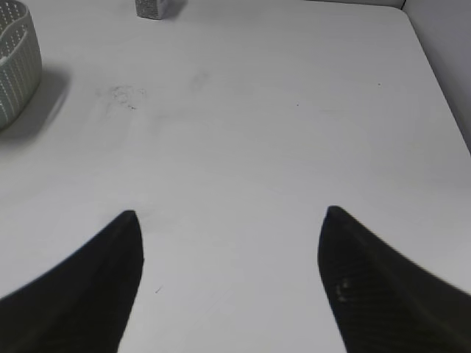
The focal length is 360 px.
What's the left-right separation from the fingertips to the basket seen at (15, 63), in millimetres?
221 mm to the left.
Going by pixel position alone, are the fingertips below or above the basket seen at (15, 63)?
Below.
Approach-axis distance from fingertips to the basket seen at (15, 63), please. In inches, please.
11.6 in.
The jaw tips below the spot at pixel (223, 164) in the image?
Yes.
